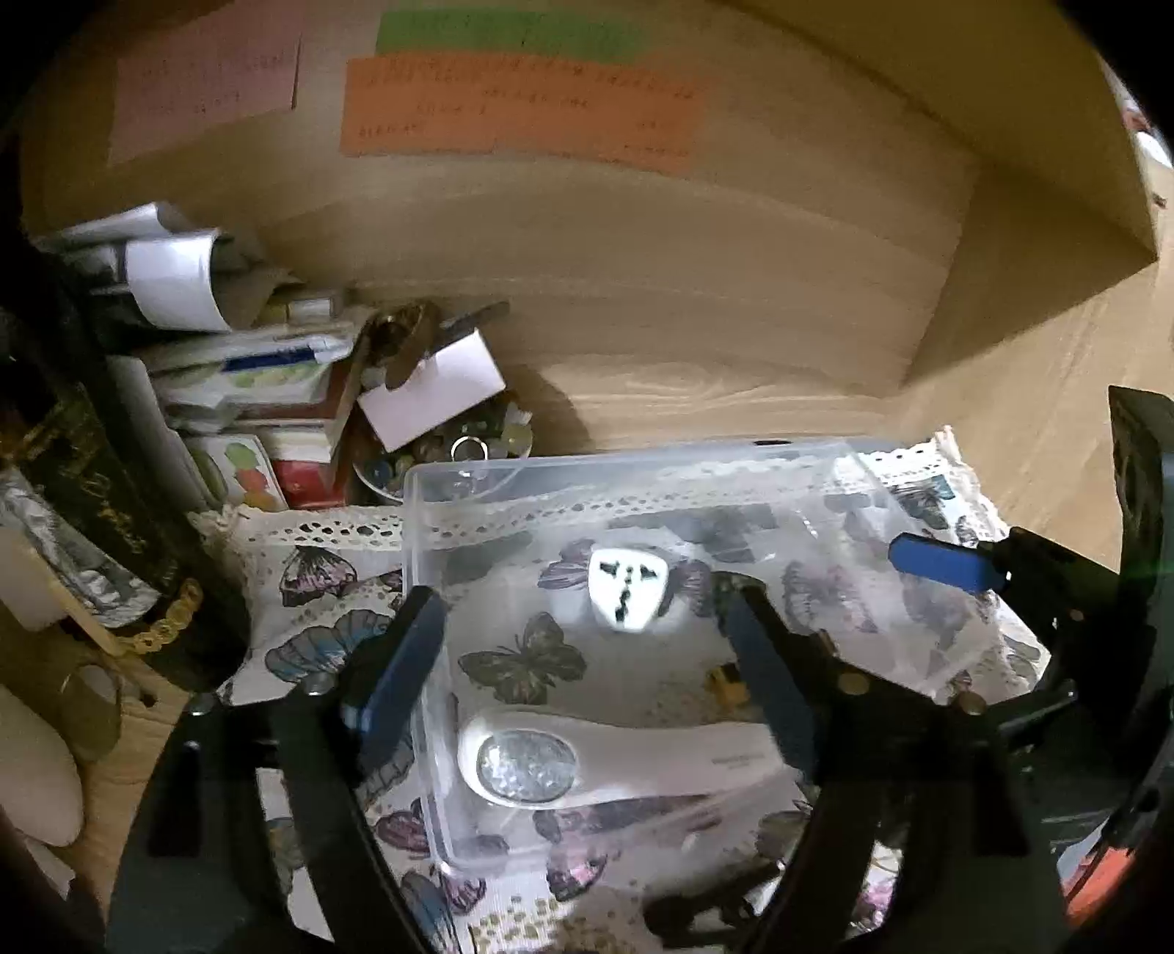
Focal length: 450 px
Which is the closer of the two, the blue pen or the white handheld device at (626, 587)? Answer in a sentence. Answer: When the blue pen and the white handheld device at (626, 587) are compared by distance to the camera, the closer is the blue pen.
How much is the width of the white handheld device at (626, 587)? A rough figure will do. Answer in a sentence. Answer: The white handheld device at (626, 587) has a width of 4 centimetres.
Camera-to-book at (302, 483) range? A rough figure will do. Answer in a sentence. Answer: The distance between the lens and the book at (302, 483) is 19 centimetres.
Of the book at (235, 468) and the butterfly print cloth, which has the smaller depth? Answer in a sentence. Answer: Of the book at (235, 468) and the butterfly print cloth, the one in front from the camera's view is the book.
